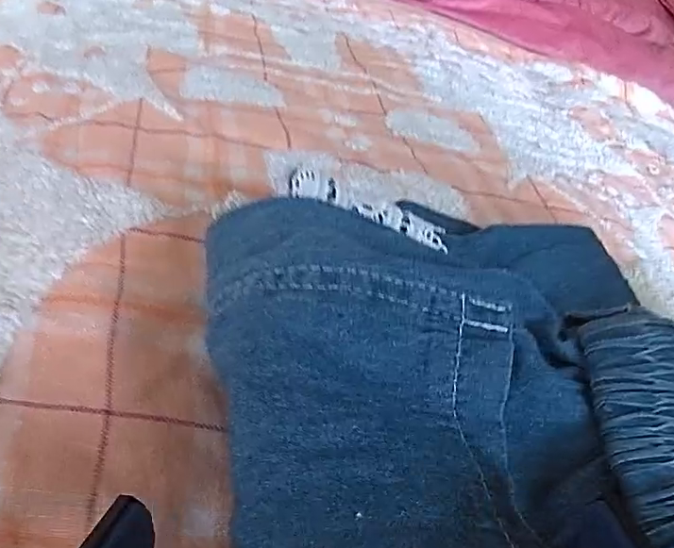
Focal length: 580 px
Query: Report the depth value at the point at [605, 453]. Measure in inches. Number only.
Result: 5.2
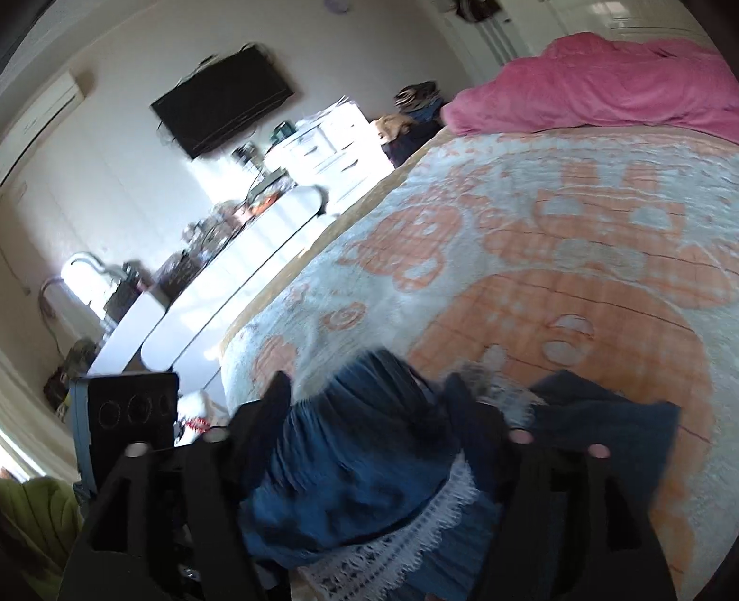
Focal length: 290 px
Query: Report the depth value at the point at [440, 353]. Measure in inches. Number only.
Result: 10.6
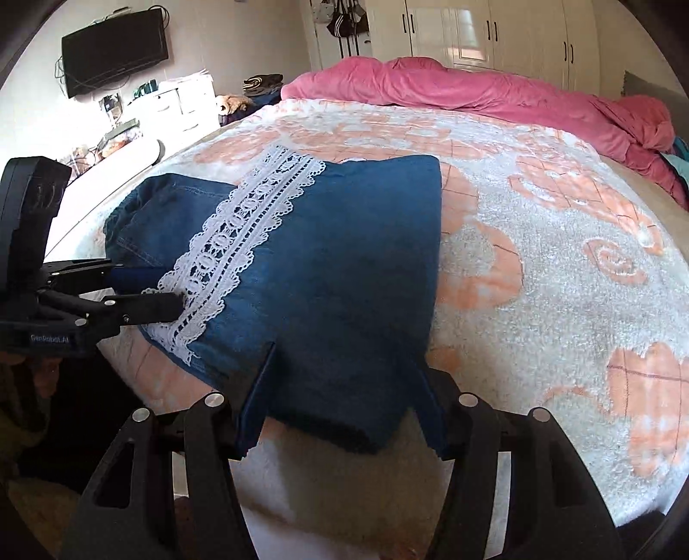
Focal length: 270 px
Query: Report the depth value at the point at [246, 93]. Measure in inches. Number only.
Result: 70.8
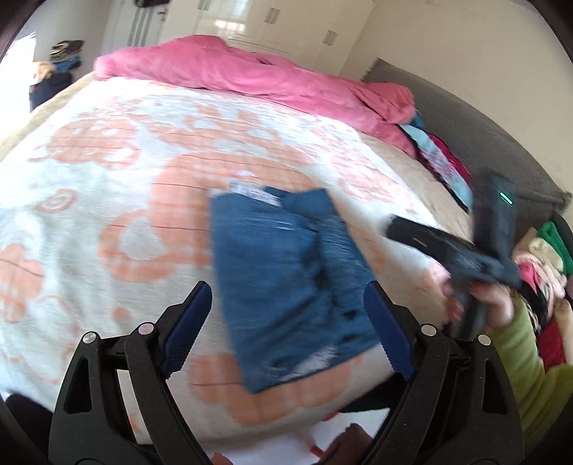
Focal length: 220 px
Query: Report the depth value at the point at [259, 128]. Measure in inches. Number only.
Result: 19.4
